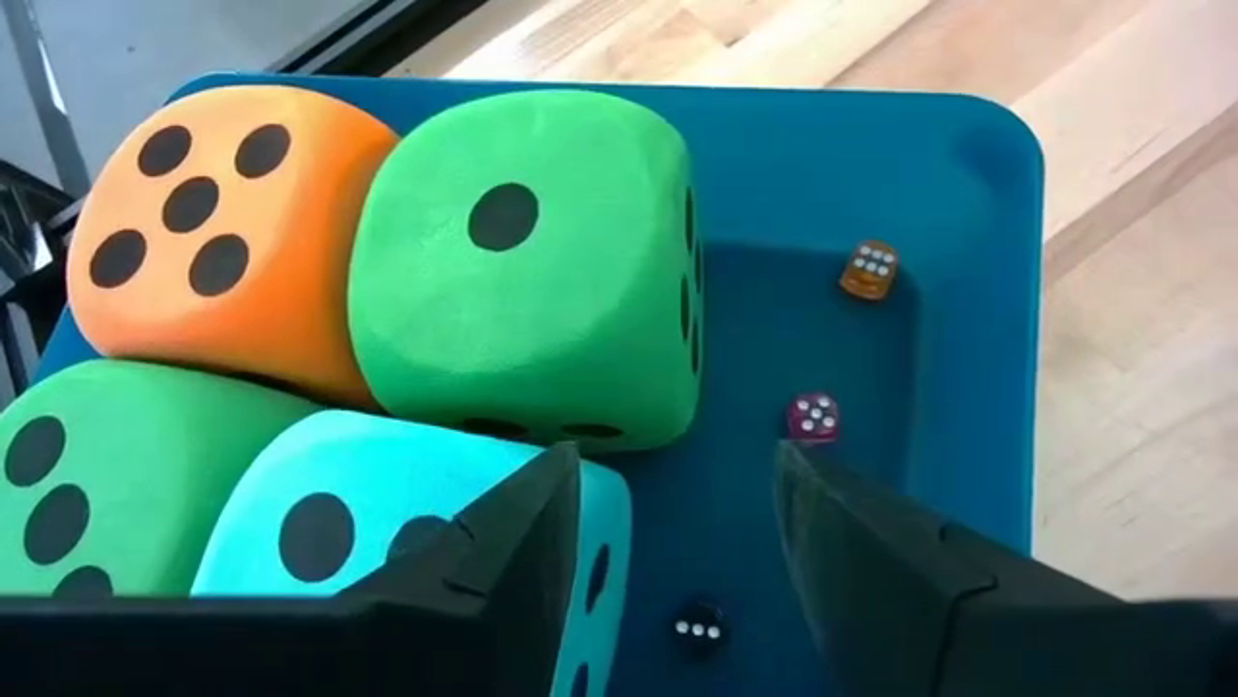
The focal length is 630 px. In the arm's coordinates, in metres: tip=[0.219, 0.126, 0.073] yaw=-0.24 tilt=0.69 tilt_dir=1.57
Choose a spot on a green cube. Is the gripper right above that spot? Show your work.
Green cube: pixel (527, 279)
Going straight down, the gripper lands at: (714, 505)
Gap right in the picture ~ -0.034 m
Gap up in the picture ~ 0.042 m
Picture right, in the arm's axes = (cos(yaw), sin(yaw)) = (cos(-0.24), sin(-0.24)) = (0.971, -0.238)
Picture up, in the arm's axes = (-sin(yaw), cos(yaw)) = (0.238, 0.971)
Move = gap right * picture right + gap up * picture up = -0.034 * (0.971, -0.238) + 0.042 * (0.238, 0.971) = (-0.023, 0.049) m
New position = tip + move = (0.219, 0.126) + (-0.023, 0.049) = (0.196, 0.175) m
Distance to move = sqrt((-0.023)**2 + 0.049**2) = 0.054 m
Lined up (within 0.02 m)? 0.054 >= 0.02, so no
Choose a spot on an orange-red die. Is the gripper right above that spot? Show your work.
Orange-red die: pixel (217, 223)
Going straight down, the gripper lands at: (714, 505)
Gap right in the picture ~ -0.118 m
Gap up in the picture ~ 0.065 m
Picture right, in the arm's axes = (cos(yaw), sin(yaw)) = (cos(-0.24), sin(-0.24)) = (0.971, -0.238)
Picture up, in the arm's axes = (-sin(yaw), cos(yaw)) = (0.238, 0.971)
Move = gap right * picture right + gap up * picture up = -0.118 * (0.971, -0.238) + 0.065 * (0.238, 0.971) = (-0.099, 0.091) m
New position = tip + move = (0.219, 0.126) + (-0.099, 0.091) = (0.120, 0.217) m
Distance to move = sqrt((-0.099)**2 + 0.091**2) = 0.134 m
Lined up (within 0.02 m)? 0.134 >= 0.02, so no
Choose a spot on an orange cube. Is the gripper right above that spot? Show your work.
Orange cube: pixel (871, 270)
Going straight down, the gripper lands at: (714, 505)
Gap right in the picture ~ 0.052 m
Gap up in the picture ~ 0.069 m
Picture right, in the arm's axes = (cos(yaw), sin(yaw)) = (cos(-0.24), sin(-0.24)) = (0.971, -0.238)
Picture up, in the arm's axes = (-sin(yaw), cos(yaw)) = (0.238, 0.971)
Move = gap right * picture right + gap up * picture up = 0.052 * (0.971, -0.238) + 0.069 * (0.238, 0.971) = (0.067, 0.055) m
New position = tip + move = (0.219, 0.126) + (0.067, 0.055) = (0.286, 0.181) m
Distance to move = sqrt(0.067**2 + 0.055**2) = 0.087 m
Lined up (within 0.02 m)? 0.087 >= 0.02, so no
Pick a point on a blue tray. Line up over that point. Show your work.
Blue tray: pixel (832, 167)
Going straight down, the gripper lands at: (714, 505)
Gap right in the picture ~ 0.039 m
Gap up in the picture ~ 0.088 m
Picture right, in the arm's axes = (cos(yaw), sin(yaw)) = (cos(-0.24), sin(-0.24)) = (0.971, -0.238)
Picture up, in the arm's axes = (-sin(yaw), cos(yaw)) = (0.238, 0.971)
Move = gap right * picture right + gap up * picture up = 0.039 * (0.971, -0.238) + 0.088 * (0.238, 0.971) = (0.059, 0.076) m
New position = tip + move = (0.219, 0.126) + (0.059, 0.076) = (0.278, 0.202) m
Distance to move = sqrt(0.059**2 + 0.076**2) = 0.096 m
Lined up before moving (within 0.02 m)? 0.096 >= 0.02, so no
